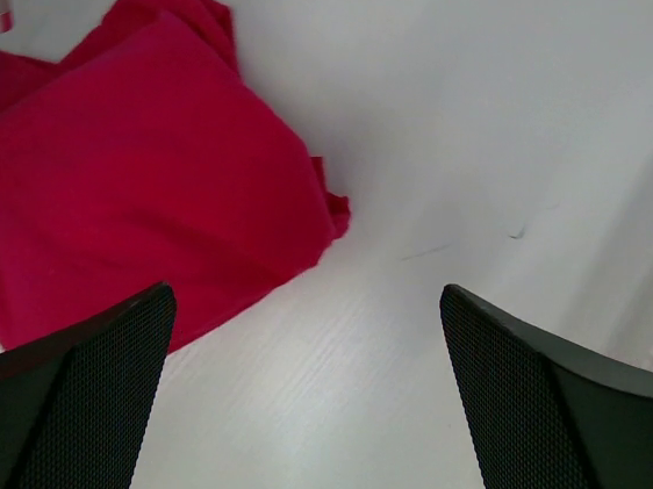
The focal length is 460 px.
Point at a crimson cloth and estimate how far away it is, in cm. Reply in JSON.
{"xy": [131, 169], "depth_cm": 26.3}
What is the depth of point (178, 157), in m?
0.263
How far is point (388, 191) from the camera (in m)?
0.310
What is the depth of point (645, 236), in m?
0.319
